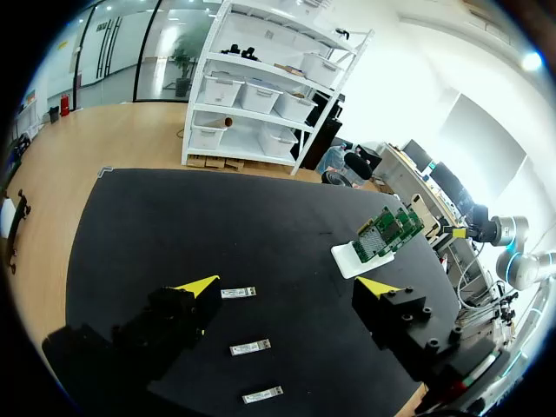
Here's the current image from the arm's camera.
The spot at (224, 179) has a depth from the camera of 40.9 centimetres.
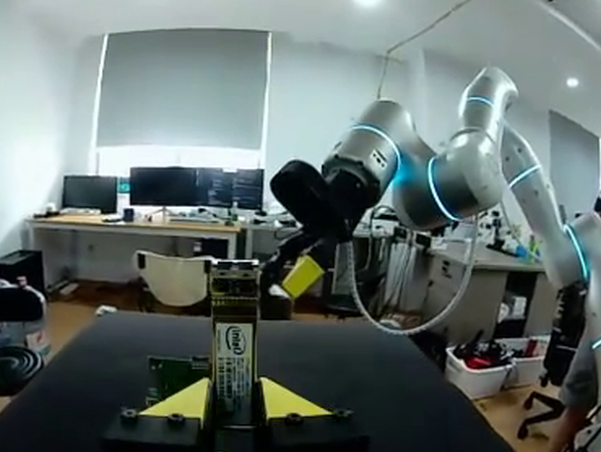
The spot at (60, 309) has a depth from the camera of 216.7 centimetres.
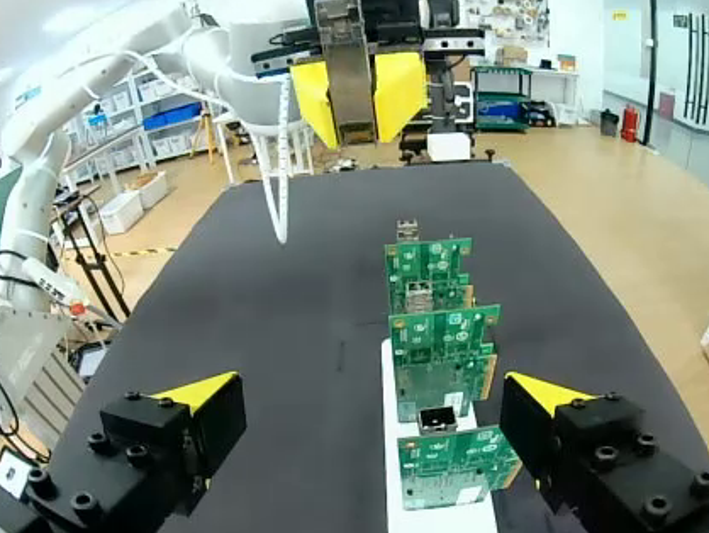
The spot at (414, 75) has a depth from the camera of 12.3 centimetres.
